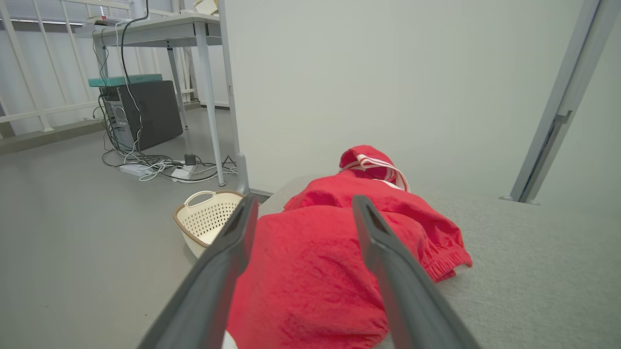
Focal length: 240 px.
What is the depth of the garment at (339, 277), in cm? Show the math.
Actual span ≈ 12.6 cm
Opposite edges: (283, 209), (386, 333)
Span in the image = sqrt((386 - 283)^2 + (333 - 209)^2) = 161 px
Depth = focal length * actual span / span in the image = 240 * 12.6 / 161 = 18.8 cm
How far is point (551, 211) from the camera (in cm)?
39.4
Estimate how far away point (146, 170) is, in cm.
146.4
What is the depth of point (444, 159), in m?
0.730
